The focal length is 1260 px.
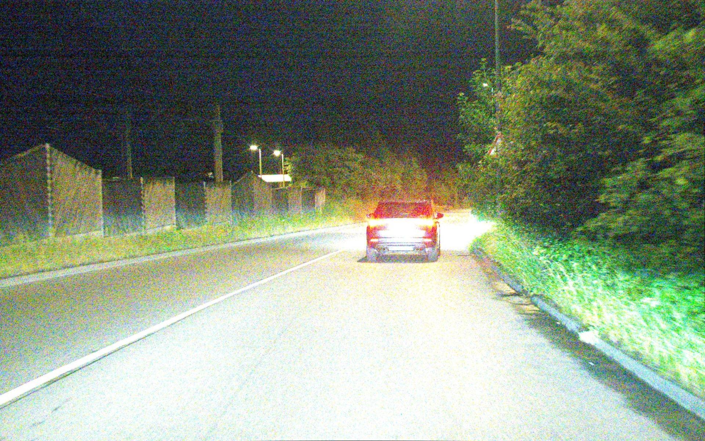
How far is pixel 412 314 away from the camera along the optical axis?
1697 centimetres

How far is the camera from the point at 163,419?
8.68m

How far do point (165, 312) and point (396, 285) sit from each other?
6.62 m

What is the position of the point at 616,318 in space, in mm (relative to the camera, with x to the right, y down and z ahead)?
(2591, 985, 12227)

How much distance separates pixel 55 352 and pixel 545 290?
8.96m

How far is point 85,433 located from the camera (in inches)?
320

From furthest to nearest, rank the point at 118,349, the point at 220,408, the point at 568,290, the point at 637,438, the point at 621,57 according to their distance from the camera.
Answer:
the point at 568,290
the point at 621,57
the point at 118,349
the point at 220,408
the point at 637,438

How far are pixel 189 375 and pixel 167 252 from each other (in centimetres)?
2295

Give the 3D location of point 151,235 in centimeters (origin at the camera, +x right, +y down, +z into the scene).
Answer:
(-539, 54, 3418)

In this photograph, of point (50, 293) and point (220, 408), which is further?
point (50, 293)

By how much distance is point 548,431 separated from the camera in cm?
843

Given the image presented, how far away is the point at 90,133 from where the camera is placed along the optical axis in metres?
75.0

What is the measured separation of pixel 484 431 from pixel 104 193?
946 inches

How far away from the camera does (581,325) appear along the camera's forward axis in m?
14.5

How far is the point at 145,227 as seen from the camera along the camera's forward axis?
35121mm

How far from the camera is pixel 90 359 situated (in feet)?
38.9

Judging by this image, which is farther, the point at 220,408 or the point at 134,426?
the point at 220,408

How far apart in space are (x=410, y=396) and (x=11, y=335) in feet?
19.8

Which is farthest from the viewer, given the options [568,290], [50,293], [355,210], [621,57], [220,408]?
[355,210]

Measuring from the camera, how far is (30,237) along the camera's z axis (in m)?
25.0

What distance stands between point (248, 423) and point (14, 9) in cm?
7421

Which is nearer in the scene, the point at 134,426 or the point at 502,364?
the point at 134,426

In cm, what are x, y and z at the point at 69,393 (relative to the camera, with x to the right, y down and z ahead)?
(-219, 137, 981)
